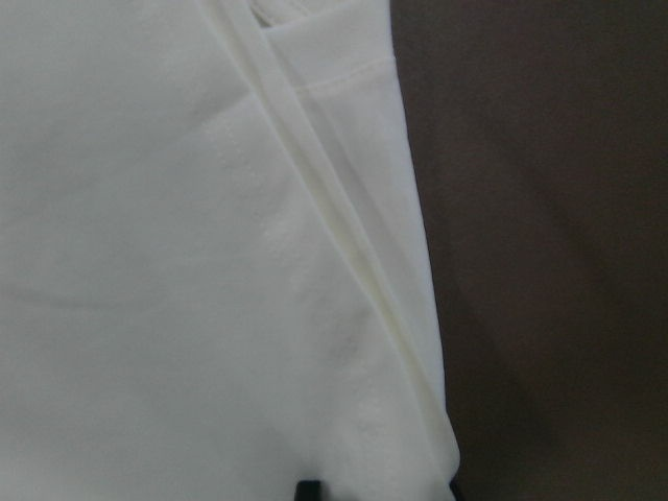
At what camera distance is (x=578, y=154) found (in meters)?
0.149

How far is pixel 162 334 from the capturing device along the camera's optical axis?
0.482 ft

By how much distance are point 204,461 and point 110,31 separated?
137 mm

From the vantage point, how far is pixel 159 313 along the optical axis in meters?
0.147

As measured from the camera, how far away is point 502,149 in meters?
0.149

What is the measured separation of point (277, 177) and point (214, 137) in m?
0.023

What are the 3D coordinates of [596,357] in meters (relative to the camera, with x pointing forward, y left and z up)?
(0.145, -0.079, -0.033)

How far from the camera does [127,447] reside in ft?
0.479

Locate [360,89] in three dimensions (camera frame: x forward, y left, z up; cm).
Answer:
(14.8, -0.8, 4.9)

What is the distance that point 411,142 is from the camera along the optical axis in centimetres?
15.0

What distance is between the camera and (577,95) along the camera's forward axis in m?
0.149

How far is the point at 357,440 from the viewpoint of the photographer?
0.142 m

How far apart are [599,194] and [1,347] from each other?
190 millimetres

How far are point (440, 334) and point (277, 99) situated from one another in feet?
0.289

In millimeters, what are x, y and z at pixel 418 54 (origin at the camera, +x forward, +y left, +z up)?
(152, -26, 61)

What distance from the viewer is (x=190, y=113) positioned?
0.493ft

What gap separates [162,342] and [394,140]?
0.094 metres

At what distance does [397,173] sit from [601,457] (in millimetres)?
105
